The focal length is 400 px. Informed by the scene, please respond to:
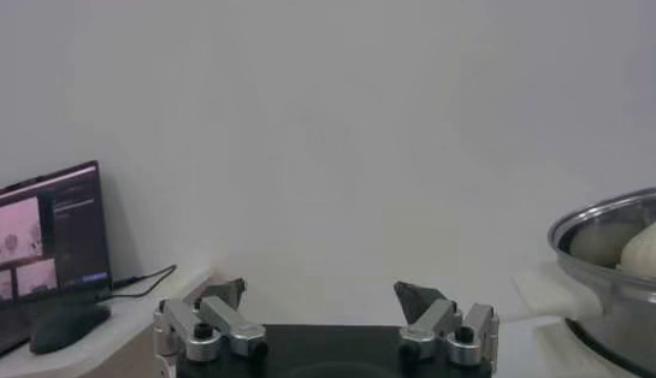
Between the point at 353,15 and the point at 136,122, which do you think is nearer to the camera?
the point at 353,15

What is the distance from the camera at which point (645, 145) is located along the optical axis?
2.027 feet

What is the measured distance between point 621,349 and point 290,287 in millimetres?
518

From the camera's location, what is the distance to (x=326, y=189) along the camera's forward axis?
0.697 meters

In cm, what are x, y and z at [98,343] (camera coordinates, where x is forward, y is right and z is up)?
(45.9, -27.8, -18.6)

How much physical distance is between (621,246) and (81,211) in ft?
2.749

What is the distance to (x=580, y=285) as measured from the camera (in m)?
0.315

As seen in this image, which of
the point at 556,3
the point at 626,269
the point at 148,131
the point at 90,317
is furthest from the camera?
the point at 148,131

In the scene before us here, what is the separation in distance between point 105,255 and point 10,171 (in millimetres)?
311

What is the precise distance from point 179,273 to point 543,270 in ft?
1.933

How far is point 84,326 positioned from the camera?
49.8 centimetres

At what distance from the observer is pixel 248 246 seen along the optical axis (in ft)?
2.385

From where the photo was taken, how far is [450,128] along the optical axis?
658mm

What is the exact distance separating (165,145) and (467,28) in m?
0.565

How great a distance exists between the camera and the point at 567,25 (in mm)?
617

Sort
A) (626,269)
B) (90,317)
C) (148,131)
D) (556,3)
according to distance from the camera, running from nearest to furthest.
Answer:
1. (626,269)
2. (90,317)
3. (556,3)
4. (148,131)

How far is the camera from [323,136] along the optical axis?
0.689m

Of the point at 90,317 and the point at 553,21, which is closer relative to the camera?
the point at 90,317

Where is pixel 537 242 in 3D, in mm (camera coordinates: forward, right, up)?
(658, 339, -87)

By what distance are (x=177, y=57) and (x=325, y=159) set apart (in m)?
0.335

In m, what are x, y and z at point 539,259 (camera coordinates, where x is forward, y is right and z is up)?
(0.661, 0.345, -0.115)

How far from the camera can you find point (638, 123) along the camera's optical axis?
0.615 m
